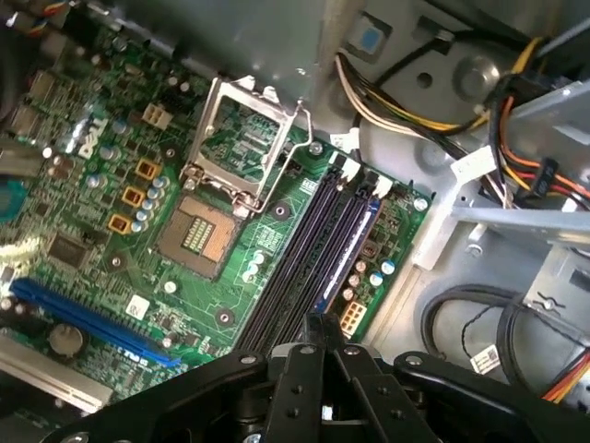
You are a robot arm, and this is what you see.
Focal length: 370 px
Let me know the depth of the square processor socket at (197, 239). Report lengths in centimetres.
22.2 centimetres.
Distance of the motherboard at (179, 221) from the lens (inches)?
8.6 inches.
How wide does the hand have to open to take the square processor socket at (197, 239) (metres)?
0.040 metres.
